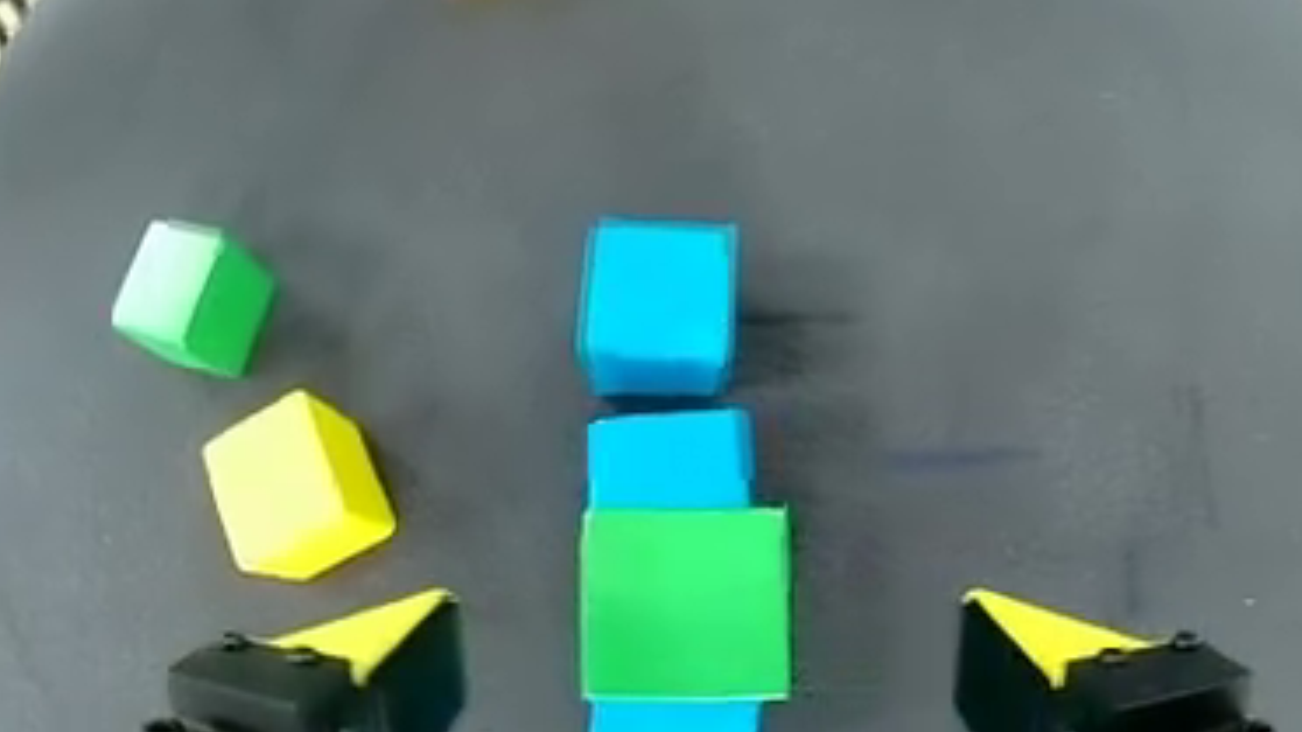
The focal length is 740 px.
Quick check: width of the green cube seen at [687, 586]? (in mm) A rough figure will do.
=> Approximately 31mm.
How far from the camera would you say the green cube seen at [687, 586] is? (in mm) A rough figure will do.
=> Approximately 106mm.
